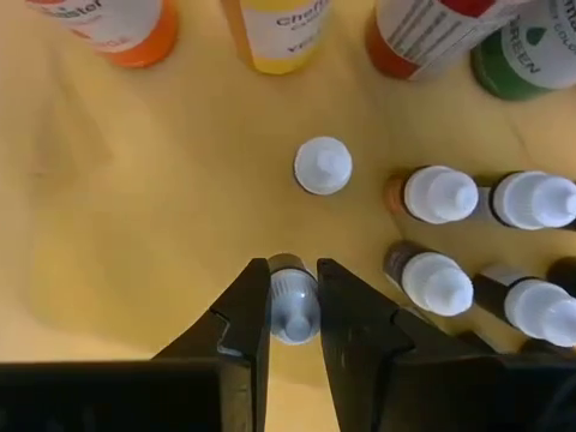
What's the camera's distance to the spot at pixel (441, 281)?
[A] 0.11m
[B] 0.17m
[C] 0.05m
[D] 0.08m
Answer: A
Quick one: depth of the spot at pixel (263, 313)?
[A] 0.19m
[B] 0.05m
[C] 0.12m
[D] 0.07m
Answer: D
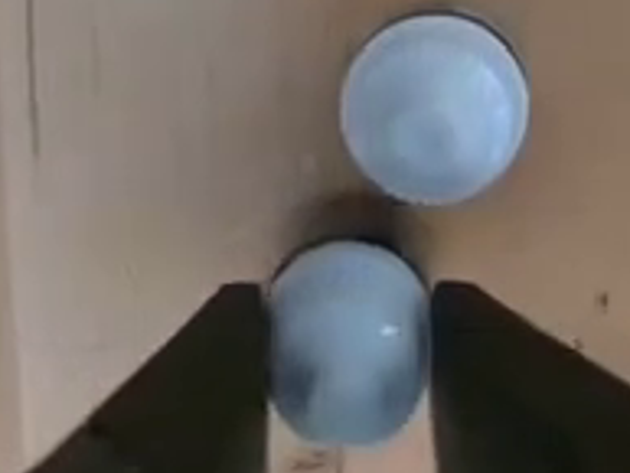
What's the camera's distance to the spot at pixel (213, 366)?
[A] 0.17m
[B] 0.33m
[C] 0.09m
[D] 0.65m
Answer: C
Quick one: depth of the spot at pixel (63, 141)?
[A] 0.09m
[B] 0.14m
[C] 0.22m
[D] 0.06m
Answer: B
